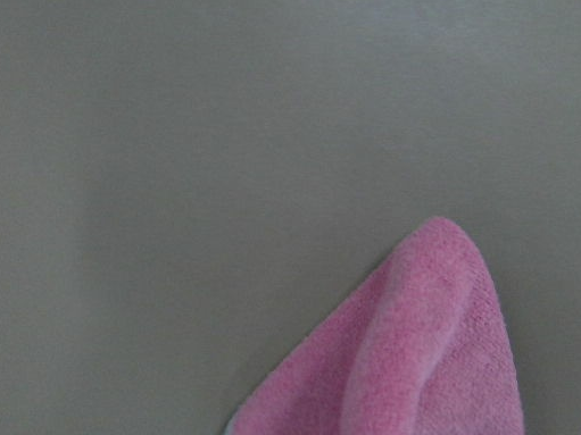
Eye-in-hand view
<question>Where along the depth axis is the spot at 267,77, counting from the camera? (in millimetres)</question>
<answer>220 mm</answer>
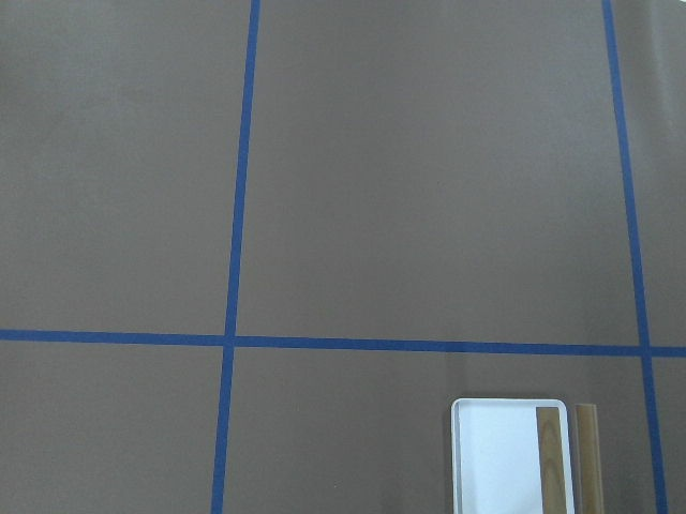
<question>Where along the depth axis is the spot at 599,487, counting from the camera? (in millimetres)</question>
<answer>354 mm</answer>
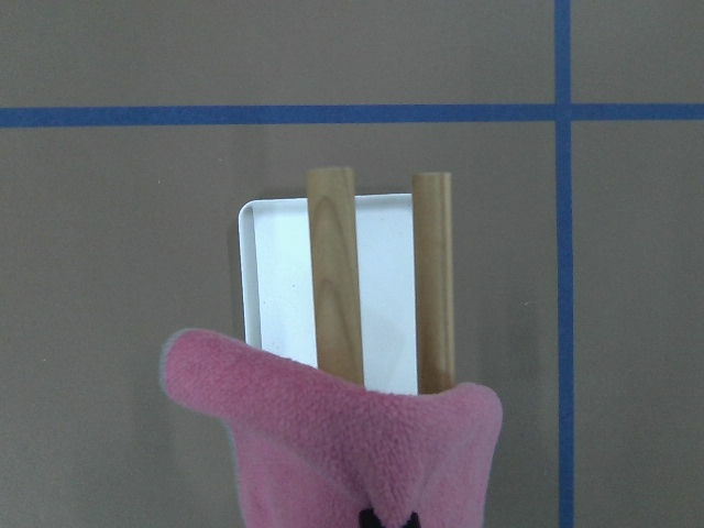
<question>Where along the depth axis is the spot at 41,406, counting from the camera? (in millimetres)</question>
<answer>274 mm</answer>
